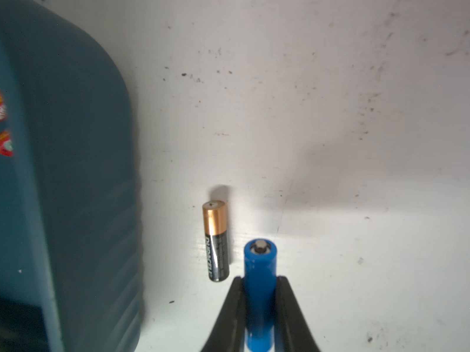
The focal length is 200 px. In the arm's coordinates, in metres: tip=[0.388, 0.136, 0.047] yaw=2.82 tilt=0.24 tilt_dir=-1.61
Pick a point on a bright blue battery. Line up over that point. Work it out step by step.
Bright blue battery: pixel (260, 262)
Where the gripper would land: (255, 288)
Offset right in the image: about 0.003 m
Offset up in the image: about 0.022 m
Image right, in the arm's axes = (cos(yaw), sin(yaw)) = (cos(2.82), sin(2.82)) = (-0.949, 0.316)
Image up, in the arm's axes = (-sin(yaw), cos(yaw)) = (-0.316, -0.949)
Move = offset right * image right + offset up * image up = 0.003 * (-0.949, 0.316) + 0.022 * (-0.316, -0.949) = (-0.010, -0.020) m
New position = tip + move = (0.388, 0.136) + (-0.010, -0.020) = (0.378, 0.116) m
Length of the move = sqrt((-0.010)^2 + (-0.020)^2) = 0.022 m
Already lined up (within 0.02 m)? 0.022 >= 0.02, so no
